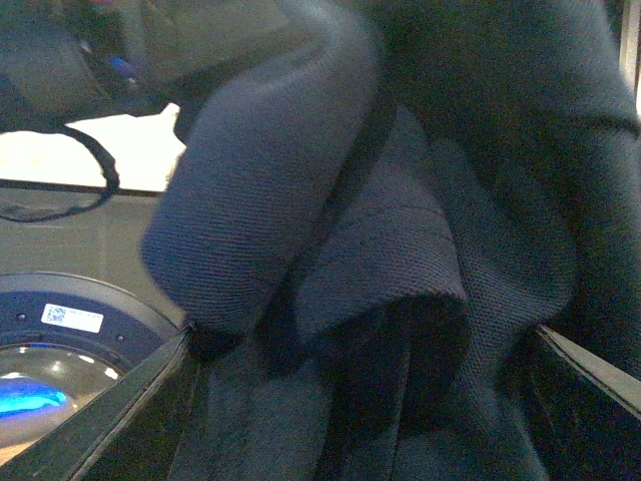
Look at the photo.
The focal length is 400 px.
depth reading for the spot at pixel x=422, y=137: 100 millimetres
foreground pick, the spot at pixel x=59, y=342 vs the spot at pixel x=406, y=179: The spot at pixel x=406, y=179
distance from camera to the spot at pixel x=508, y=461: 89 millimetres
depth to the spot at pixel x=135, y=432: 70 millimetres
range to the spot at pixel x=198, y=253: 80 millimetres
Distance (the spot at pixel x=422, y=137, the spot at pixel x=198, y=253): 61 millimetres
